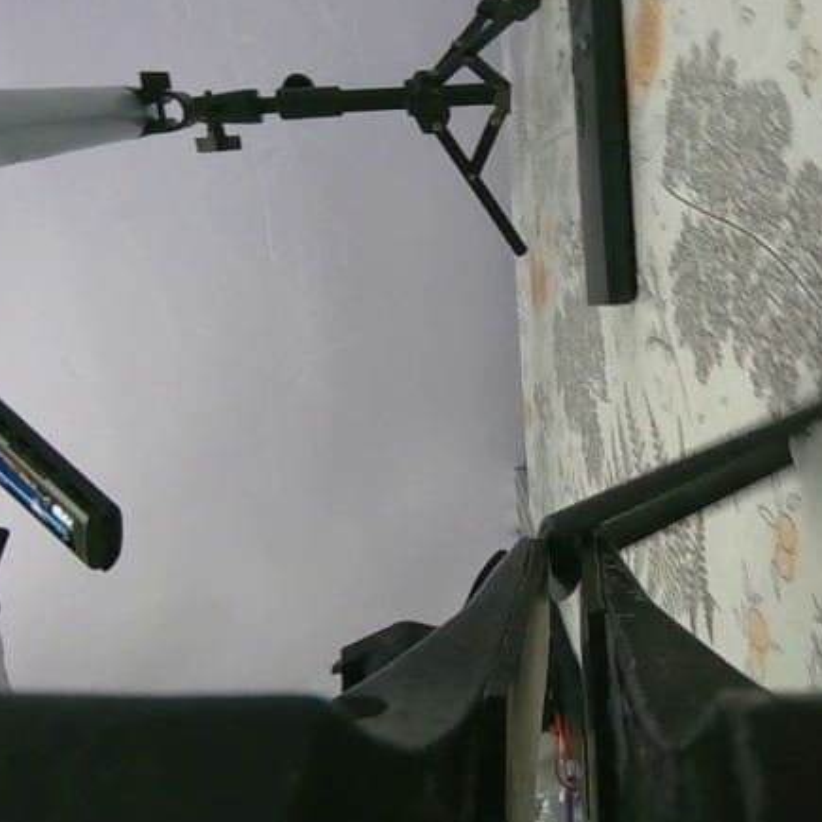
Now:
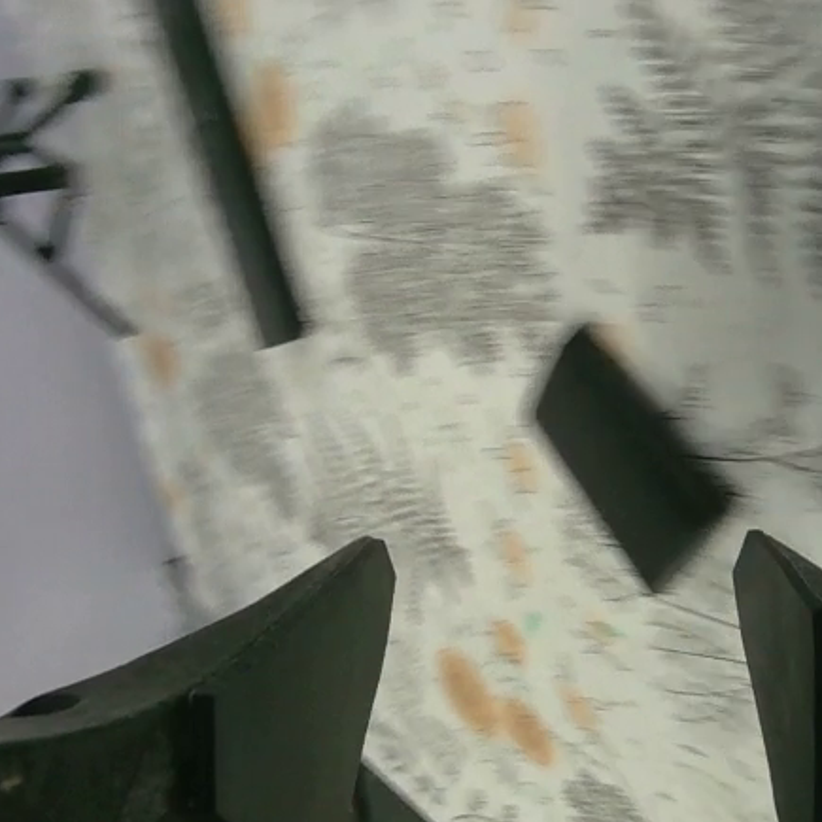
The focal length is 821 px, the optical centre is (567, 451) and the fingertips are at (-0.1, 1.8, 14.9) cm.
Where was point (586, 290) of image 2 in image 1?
out of view
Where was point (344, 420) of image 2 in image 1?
[645, 405]
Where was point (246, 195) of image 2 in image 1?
[603, 136]
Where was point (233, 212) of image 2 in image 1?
[589, 154]
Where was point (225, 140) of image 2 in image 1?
[597, 72]
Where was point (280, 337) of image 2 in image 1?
[607, 299]
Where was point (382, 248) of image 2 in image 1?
[708, 225]
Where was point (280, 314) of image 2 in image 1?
[606, 276]
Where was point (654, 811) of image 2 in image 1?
out of view
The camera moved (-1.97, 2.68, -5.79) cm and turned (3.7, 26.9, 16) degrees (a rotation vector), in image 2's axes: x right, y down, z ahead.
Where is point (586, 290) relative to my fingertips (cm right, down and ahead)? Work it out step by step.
In image 1: out of view, so can't triangulate
Depth: about 20.2 cm
Right of the camera = (x - centre x) * depth / focal length = (586 - 567) * 20.2 / 821 = 0.5 cm
Down from the camera = (y - centre y) * depth / focal length = (290 - 451) * 20.2 / 821 = -4.0 cm
From the fingertips = (right, down, depth) - fingertips = (0.5, -4.0, 20.2) - (-0.1, 1.8, 14.9) = (0.6, -5.8, 5.3) cm
Would the fingertips close on that exact spot? no
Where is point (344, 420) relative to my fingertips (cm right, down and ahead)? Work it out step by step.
In image 1: (645, 405)
Lens distortion: small
Without the rotation = (645, 405) rotated by (-3.7, -26.9, -16) degrees = (240, 493)
Disparity in x = 240 - 344 = -104 px
Pixels from centre = 240 - 567 = -327 px
Depth = (focal length * move right - pixels from centre * move ahead) / disparity = (821 * (-1.97) - (-327) * (-5.79)) / (-104) = (-1617.37 - 1893.33) / (-104) = -3510.7 / (-104) = 33.8 cm
Right of the camera = (x - centre x) * depth / focal length = (344 - 567) * 33.8 / 821 = -9.2 cm
Down from the camera = (y - centre y) * depth / focal length = (420 - 451) * 33.8 / 821 = -1.3 cm
From the fingertips = (right, down, depth) - fingertips = (-9.2, -1.3, 33.8) - (-0.1, 1.8, 14.9) = (-9.1, -3.1, 18.9) cm
Would the fingertips close on that exact spot? no
